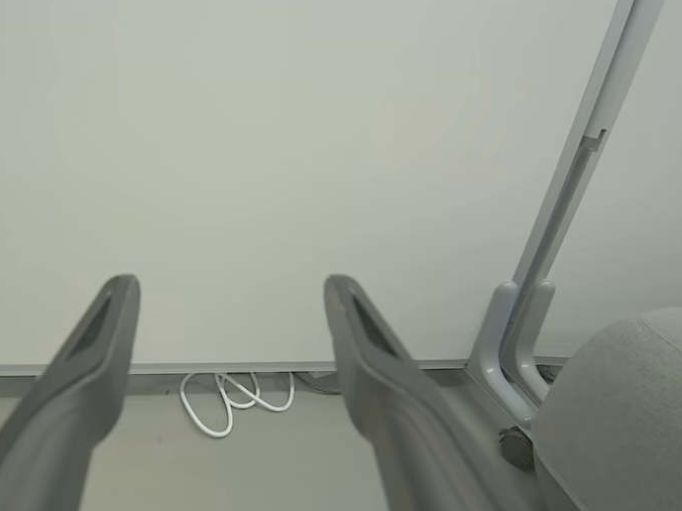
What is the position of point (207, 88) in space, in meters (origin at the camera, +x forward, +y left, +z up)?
(0.589, 0.163, 0.207)

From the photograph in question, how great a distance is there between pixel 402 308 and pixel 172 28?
548 millimetres

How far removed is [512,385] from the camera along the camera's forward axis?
966mm

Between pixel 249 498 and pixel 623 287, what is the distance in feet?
2.521

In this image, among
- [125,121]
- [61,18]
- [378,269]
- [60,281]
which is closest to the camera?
[61,18]

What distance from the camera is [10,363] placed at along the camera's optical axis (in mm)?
656

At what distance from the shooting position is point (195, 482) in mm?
658

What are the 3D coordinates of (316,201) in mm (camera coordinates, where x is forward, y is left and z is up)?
(708, 36, 78)

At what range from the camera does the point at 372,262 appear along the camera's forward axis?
78.8 centimetres

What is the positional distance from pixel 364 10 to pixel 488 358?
24.79 inches

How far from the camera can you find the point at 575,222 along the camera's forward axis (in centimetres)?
89.2

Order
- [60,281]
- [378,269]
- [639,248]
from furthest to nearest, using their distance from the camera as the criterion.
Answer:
[639,248] > [378,269] > [60,281]

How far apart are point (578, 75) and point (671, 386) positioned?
43.6cm

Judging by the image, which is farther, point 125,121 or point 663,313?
point 663,313

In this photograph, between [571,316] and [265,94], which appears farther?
[571,316]

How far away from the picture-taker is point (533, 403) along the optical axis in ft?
3.031

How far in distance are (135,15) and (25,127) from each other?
188 millimetres

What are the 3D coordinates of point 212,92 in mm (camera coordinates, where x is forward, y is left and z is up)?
(594, 158, 203)

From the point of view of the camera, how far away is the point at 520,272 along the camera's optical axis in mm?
896

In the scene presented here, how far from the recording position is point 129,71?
0.550 m

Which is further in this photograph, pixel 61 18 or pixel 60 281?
pixel 60 281

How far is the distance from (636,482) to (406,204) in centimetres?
42.4

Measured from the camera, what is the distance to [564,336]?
101.8cm
